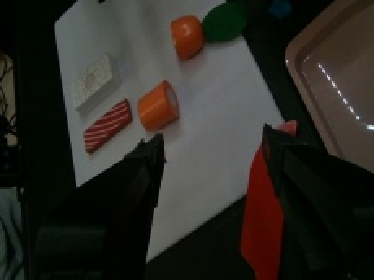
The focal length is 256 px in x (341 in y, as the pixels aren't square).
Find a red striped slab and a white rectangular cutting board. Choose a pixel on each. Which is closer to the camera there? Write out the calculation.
Red striped slab: pixel (106, 126), depth ≈ 35.6 cm
White rectangular cutting board: pixel (147, 2), depth ≈ 40.7 cm
Compare the depths: 35.6 < 40.7
Answer: red striped slab
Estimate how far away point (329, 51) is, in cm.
27.6
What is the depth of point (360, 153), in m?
0.240
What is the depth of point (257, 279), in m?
0.245
